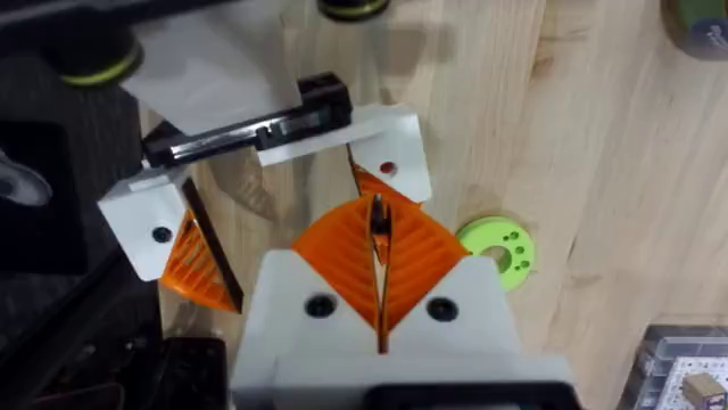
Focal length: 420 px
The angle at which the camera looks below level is 67°.
